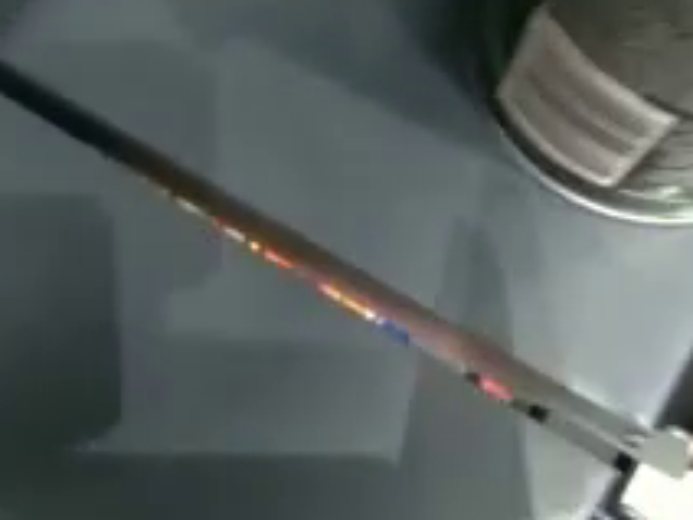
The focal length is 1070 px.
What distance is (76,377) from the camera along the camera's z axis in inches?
7.42

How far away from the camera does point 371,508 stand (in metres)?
0.185

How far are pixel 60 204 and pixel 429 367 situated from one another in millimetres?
73

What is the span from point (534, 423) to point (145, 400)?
0.220 ft

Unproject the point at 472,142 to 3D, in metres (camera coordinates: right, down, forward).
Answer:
(0.022, -0.021, 0.201)

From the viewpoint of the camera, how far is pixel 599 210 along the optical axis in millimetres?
197

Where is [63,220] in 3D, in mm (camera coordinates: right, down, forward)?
(-53, -7, 195)

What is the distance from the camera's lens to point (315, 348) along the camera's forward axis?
19.2cm

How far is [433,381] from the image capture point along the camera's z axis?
0.191 metres

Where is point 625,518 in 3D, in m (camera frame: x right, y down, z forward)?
(0.046, 0.043, 0.188)

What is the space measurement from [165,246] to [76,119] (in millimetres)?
31

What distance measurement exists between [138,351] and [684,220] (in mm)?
98

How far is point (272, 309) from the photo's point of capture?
19.3cm

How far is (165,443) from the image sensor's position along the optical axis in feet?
0.612

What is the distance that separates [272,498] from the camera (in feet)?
0.606

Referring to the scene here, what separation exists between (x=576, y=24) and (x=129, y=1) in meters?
0.092

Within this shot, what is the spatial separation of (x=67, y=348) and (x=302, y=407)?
0.142 feet

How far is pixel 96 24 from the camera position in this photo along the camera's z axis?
20.5 cm
